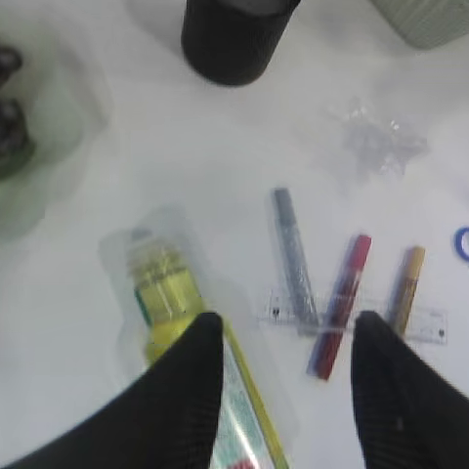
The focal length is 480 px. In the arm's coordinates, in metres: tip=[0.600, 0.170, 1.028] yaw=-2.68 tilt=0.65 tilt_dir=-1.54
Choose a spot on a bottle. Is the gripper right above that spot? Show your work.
Bottle: at (167, 294)
Going straight down, the gripper lands at: (180, 329)
Gap right in the image ≈ -0.014 m
Gap up in the image ≈ 0.023 m
Image right, in the arm's axes = (cos(yaw), sin(yaw)) = (cos(-2.68), sin(-2.68)) = (-0.895, -0.445)
Image up, in the arm's axes = (-sin(yaw), cos(yaw)) = (0.445, -0.895)
Move = gap right × image right + gap up × image up = -0.014 × (-0.895, -0.445) + 0.023 × (0.445, -0.895) = (0.023, -0.014) m
Goal = tip + move = (0.600, 0.170) + (0.023, -0.014) = (0.623, 0.156) m
Distance to move = √(0.023² + (-0.014)²) = 0.027 m
Lined up (within 0.02 m)? 0.027 ≥ 0.02, so no
